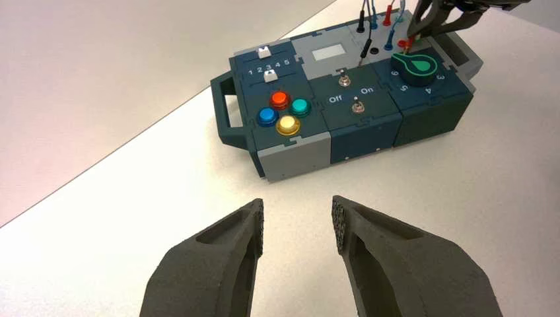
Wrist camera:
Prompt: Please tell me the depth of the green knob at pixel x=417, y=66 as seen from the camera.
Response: 38.8 centimeters

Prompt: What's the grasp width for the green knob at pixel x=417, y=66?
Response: 5.4 centimeters

